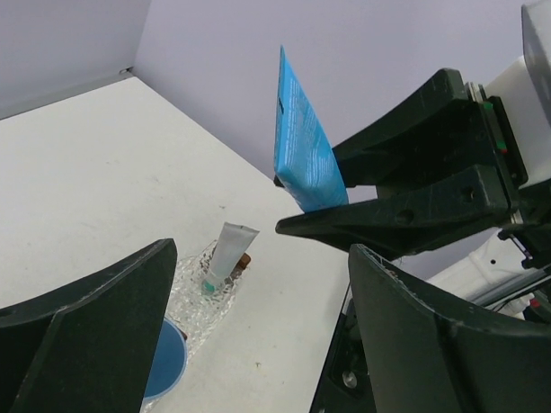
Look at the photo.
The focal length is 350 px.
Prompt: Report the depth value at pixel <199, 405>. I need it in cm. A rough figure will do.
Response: Estimated at 47 centimeters.

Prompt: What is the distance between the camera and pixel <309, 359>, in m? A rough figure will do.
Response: Roughly 0.60 meters from the viewpoint.

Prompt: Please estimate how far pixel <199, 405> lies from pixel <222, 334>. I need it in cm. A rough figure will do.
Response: Around 11 centimeters.

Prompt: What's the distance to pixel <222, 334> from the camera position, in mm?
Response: It's roughly 554 millimeters from the lens.

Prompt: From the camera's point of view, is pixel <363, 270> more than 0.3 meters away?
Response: No

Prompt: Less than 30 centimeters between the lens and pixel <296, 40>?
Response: No

